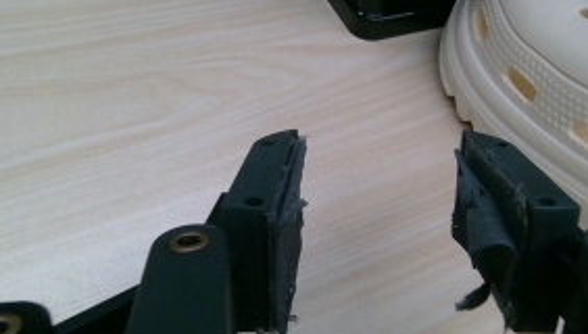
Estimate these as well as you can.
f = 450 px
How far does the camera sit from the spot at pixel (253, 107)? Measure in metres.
0.211 m or so.
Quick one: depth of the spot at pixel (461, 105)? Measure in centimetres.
Looks like 20.1 cm.
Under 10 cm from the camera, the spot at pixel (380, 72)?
No.
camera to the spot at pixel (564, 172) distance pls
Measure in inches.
Estimated at 6.5 in.
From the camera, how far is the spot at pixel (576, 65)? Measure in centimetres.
It's roughly 15.7 cm from the lens.
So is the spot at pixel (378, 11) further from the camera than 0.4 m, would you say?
No.
